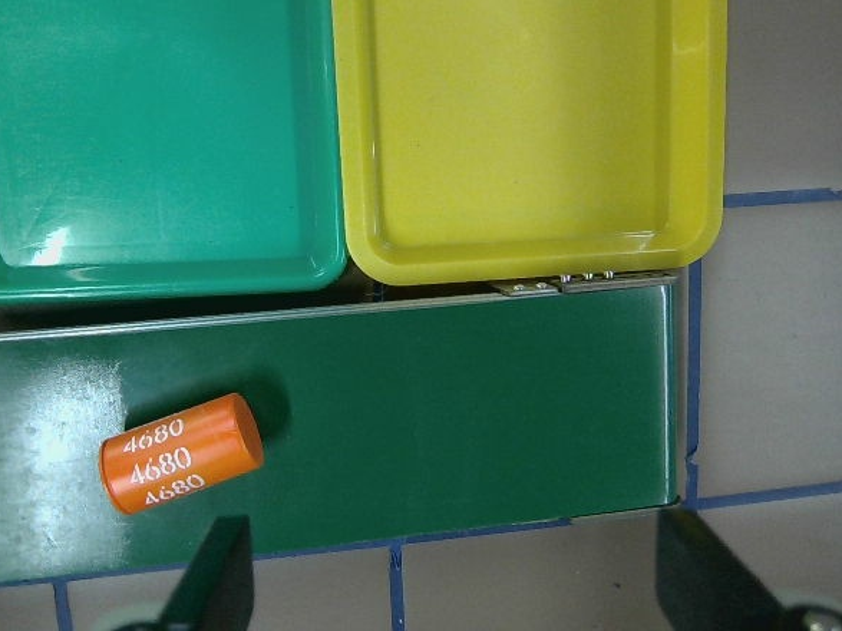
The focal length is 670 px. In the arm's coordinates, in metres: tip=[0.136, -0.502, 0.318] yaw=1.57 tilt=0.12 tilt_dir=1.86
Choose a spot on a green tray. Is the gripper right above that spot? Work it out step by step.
Green tray: at (136, 101)
Going straight down, the gripper lands at: (376, 350)
Offset right in the image ≈ -0.148 m
Offset up in the image ≈ 0.161 m
Image right, in the arm's axes = (cos(yaw), sin(yaw)) = (cos(1.57), sin(1.57)) = (0.001, 1.000)
Image up, in the arm's axes = (-sin(yaw), cos(yaw)) = (-1.000, 0.001)
Move = offset right × image right + offset up × image up = -0.148 × (0.001, 1.000) + 0.161 × (-1.000, 0.001) = (-0.161, -0.148) m
Goal = tip + move = (0.136, -0.502) + (-0.161, -0.148) = (-0.025, -0.650) m
Distance to move = √((-0.161)² + (-0.148)²) = 0.219 m
Lined up (within 0.02 m)? 0.219 ≥ 0.02, so no
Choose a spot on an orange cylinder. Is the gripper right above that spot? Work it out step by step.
Orange cylinder: at (204, 445)
Going straight down, the gripper lands at: (376, 350)
Offset right in the image ≈ -0.100 m
Offset up in the image ≈ -0.047 m
Image right, in the arm's axes = (cos(yaw), sin(yaw)) = (cos(1.57), sin(1.57)) = (0.001, 1.000)
Image up, in the arm's axes = (-sin(yaw), cos(yaw)) = (-1.000, 0.001)
Move = offset right × image right + offset up × image up = -0.100 × (0.001, 1.000) + (-0.047) × (-1.000, 0.001) = (0.047, -0.100) m
Goal = tip + move = (0.136, -0.502) + (0.047, -0.100) = (0.183, -0.602) m
Distance to move = √(0.047² + (-0.100)²) = 0.110 m
Lined up (within 0.02 m)? 0.110 ≥ 0.02, so no
